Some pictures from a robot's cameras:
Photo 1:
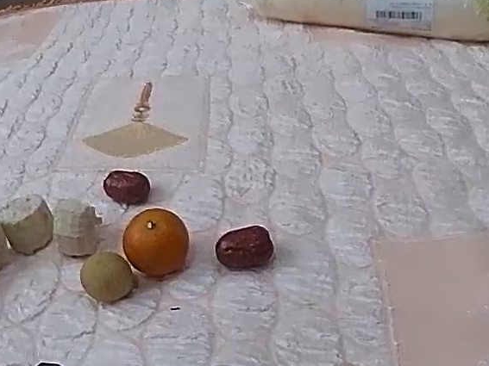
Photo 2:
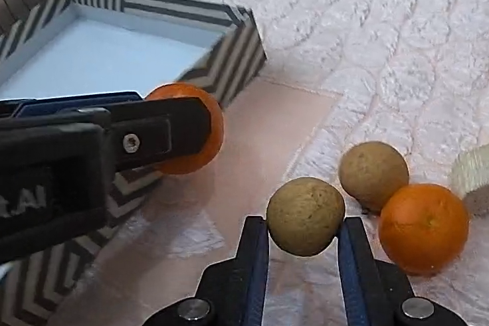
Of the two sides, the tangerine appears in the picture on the right.
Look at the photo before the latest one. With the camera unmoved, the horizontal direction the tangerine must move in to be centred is right.
